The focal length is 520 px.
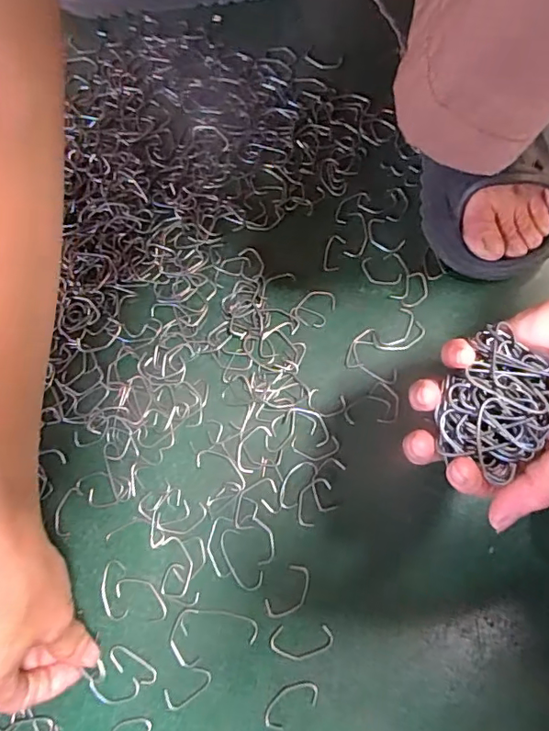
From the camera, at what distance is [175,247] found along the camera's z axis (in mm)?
414

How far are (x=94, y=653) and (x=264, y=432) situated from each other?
0.168 metres

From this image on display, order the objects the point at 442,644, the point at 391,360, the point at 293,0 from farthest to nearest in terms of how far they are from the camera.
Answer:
the point at 293,0 > the point at 391,360 > the point at 442,644

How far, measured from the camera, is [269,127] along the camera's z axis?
439 millimetres

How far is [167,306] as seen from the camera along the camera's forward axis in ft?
1.314

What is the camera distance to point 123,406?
37.9cm

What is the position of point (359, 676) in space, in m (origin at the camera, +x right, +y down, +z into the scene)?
(0.052, 0.191, 0.326)

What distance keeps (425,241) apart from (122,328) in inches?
9.66

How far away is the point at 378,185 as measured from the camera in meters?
0.423

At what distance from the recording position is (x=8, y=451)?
24.4 centimetres

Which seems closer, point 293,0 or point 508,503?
point 508,503

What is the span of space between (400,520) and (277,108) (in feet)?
1.145

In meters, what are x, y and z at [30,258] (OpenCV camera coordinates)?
(-0.110, -0.048, 0.235)

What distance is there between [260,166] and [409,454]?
0.287 meters

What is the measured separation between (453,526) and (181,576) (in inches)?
7.21

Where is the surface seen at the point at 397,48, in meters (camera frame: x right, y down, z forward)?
(0.112, -0.288, 0.463)

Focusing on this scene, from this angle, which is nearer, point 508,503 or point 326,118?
point 508,503

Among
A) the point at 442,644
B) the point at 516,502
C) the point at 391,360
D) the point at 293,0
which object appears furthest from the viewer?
the point at 293,0

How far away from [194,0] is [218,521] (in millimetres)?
466

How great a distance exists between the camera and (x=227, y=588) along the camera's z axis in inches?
13.47

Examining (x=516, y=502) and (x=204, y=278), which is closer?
(x=516, y=502)

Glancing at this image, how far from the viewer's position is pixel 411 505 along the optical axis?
352mm

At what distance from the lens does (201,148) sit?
0.435 m
